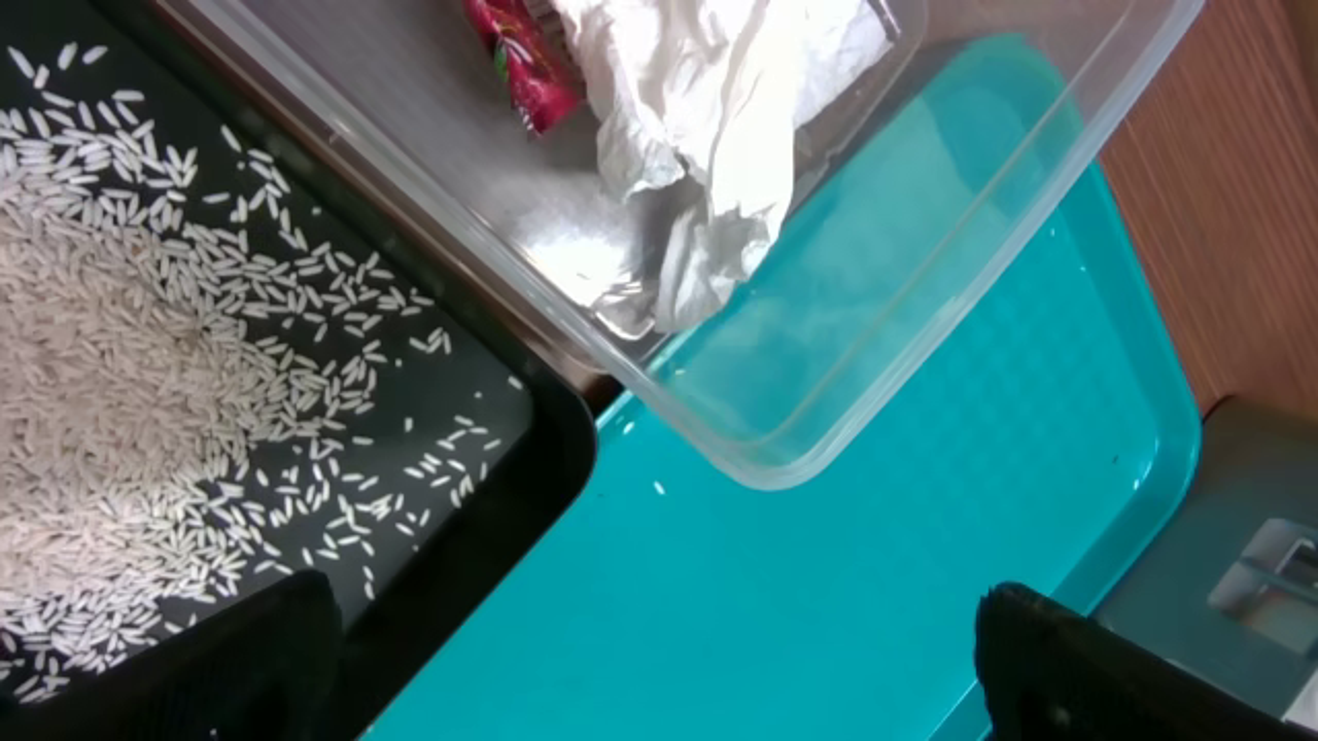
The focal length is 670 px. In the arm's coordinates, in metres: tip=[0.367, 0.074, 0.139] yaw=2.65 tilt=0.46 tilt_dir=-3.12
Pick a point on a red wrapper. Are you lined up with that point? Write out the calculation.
Red wrapper: pixel (542, 83)
Where the gripper would land: (481, 376)
Error right in the image ≈ 0.008 m
Error up in the image ≈ 0.084 m
Image right, in the arm's axes = (cos(yaw), sin(yaw)) = (cos(2.65), sin(2.65)) = (-0.882, 0.472)
Image up, in the arm's axes = (-sin(yaw), cos(yaw)) = (-0.472, -0.882)
Move = error right × image right + error up × image up = 0.008 × (-0.882, 0.472) + 0.084 × (-0.472, -0.882) = (-0.047, -0.070) m
Target = tip + move = (0.367, 0.074) + (-0.047, -0.070) = (0.320, 0.004) m
Distance to move = √((-0.047)² + (-0.070)²) = 0.084 m
Lined up (within 0.02 m)? 0.084 ≥ 0.02, so no
